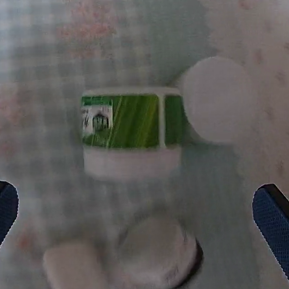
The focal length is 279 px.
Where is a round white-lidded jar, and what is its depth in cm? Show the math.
Position in the image: (216, 106)
Opposite edges: (208, 58), (234, 144)
Span in the image = sqrt((234 - 208)^2 + (144 - 58)^2) = 90 px
True span: about 7.1 cm
Depth = focal length * true span / span in the image = 279 * 7.1 / 90 = 22.0 cm
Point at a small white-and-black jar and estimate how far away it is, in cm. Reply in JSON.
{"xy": [159, 257], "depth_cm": 18.7}
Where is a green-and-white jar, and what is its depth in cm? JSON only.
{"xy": [130, 134], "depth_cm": 16.4}
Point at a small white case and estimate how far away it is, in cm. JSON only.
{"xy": [72, 274], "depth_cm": 19.0}
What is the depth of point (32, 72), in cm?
20.9
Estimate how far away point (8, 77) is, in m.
0.203
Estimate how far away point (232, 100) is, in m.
0.211
